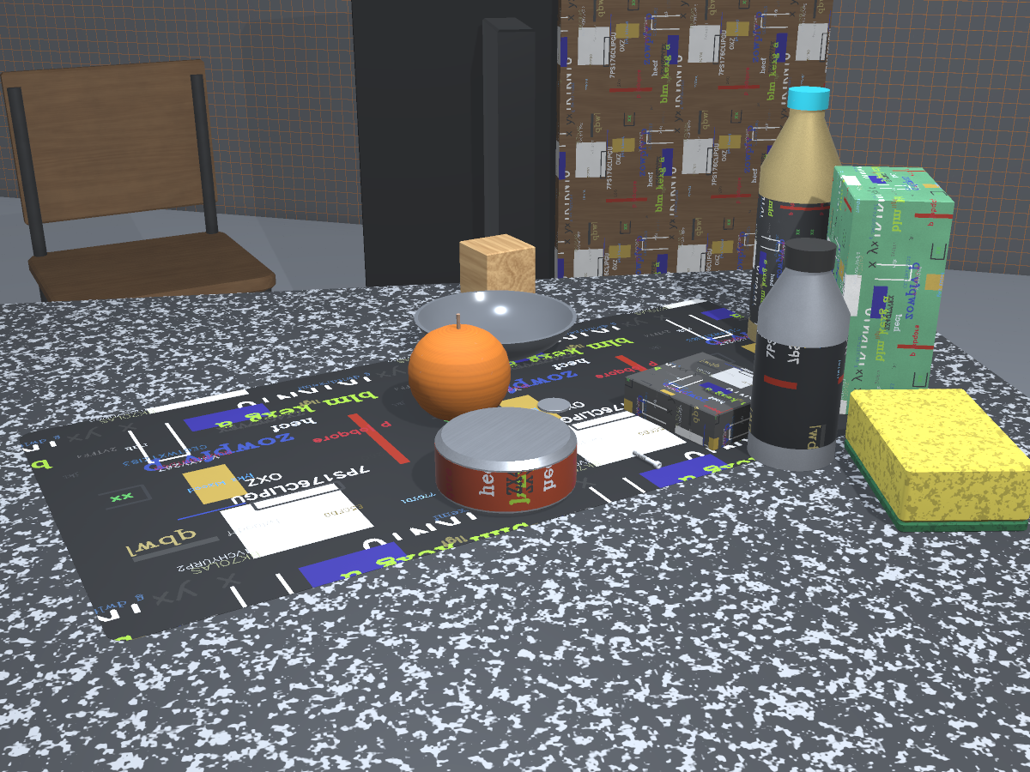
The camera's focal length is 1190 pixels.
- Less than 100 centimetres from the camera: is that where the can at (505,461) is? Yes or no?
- yes
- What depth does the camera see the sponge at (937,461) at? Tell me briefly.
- Roughly 65.9 centimetres.
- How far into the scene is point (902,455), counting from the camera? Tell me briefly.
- Depth: 66.7 centimetres.
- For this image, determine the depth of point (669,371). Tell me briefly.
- Roughly 82.1 centimetres.
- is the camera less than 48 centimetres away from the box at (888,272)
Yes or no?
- no
